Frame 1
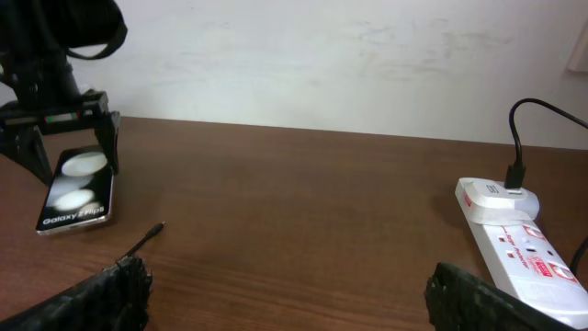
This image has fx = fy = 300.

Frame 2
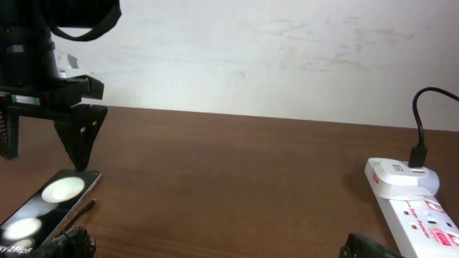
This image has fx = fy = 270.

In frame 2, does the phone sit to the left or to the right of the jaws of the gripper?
left
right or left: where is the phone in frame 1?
left
